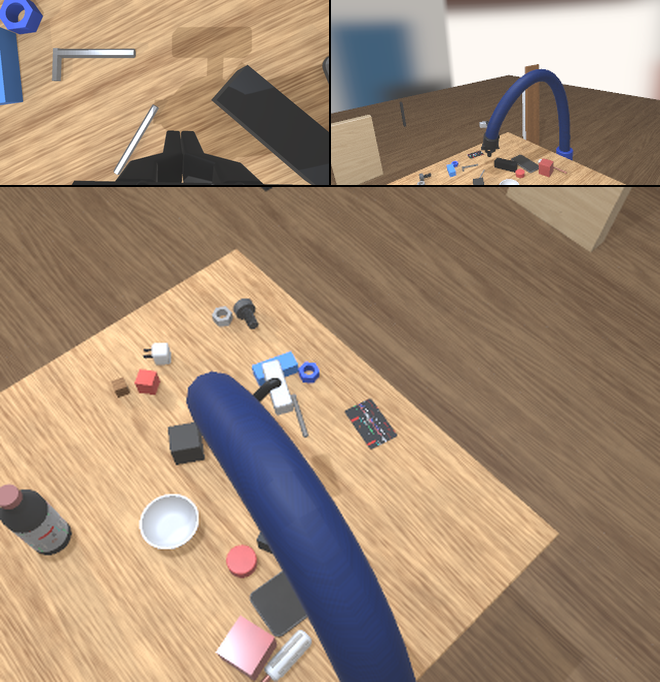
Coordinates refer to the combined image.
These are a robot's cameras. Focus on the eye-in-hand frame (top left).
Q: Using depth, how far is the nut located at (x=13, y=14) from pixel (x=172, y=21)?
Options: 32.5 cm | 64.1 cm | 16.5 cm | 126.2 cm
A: 16.5 cm
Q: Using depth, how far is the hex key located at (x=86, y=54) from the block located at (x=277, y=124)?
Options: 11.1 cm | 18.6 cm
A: 18.6 cm
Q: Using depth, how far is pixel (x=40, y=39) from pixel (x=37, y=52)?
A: 1.5 cm.
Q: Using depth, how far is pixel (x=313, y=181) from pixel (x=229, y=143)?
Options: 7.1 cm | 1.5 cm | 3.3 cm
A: 7.1 cm
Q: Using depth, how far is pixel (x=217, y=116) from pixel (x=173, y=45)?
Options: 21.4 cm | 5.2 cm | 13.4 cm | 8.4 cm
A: 8.4 cm
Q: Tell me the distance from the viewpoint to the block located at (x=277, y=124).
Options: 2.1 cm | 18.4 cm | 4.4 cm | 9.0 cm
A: 18.4 cm
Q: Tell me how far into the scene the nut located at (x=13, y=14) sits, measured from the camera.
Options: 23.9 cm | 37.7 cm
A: 23.9 cm
